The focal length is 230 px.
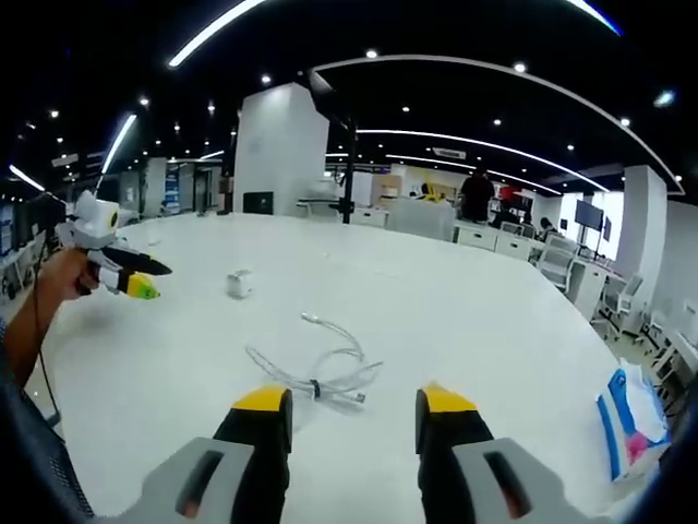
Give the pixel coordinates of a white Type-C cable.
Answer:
(314, 373)

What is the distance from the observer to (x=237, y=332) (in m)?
0.247

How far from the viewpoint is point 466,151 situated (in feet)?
14.570

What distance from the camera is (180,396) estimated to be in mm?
140

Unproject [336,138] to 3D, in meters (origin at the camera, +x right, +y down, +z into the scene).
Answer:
(-0.365, -3.077, 4.472)

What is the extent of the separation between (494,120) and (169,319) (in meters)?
4.557

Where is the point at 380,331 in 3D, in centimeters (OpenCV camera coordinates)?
(3.4, 6.9, 28.4)

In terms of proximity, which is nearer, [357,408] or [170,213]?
[357,408]

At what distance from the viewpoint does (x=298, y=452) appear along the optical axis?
0.124m

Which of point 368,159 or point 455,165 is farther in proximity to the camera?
point 368,159

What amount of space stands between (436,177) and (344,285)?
17.936 ft

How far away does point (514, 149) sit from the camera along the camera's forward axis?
3343 mm

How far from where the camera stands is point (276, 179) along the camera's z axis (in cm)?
264.9

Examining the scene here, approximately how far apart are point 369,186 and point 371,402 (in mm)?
2484

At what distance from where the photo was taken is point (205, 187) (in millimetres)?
4958

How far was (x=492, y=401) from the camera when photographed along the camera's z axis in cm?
17.1

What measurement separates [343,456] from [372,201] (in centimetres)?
266.1

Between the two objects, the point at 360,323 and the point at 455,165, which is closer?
the point at 360,323

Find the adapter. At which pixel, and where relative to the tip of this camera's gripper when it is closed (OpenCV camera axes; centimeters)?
(239, 285), offset (-18.2, -4.2, 19.1)
